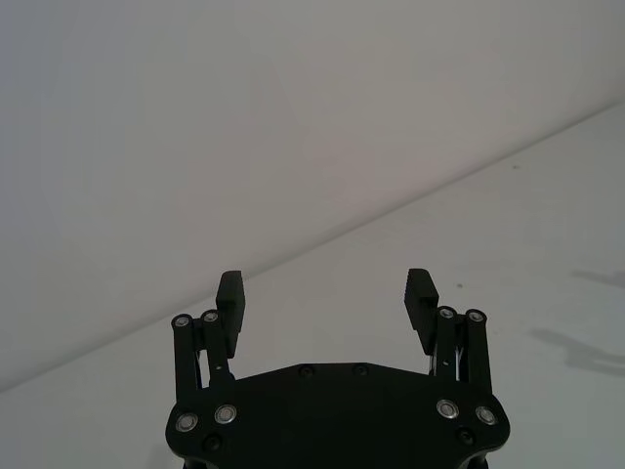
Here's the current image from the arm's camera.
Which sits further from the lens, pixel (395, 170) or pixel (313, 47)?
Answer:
pixel (395, 170)
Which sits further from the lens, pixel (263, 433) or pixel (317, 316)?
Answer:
pixel (317, 316)
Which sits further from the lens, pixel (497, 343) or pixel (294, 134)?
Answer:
pixel (294, 134)
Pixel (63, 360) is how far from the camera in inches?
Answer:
15.5
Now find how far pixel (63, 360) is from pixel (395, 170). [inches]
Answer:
17.5
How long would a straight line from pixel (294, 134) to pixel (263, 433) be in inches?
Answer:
13.5
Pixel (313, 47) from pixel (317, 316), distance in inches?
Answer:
10.4
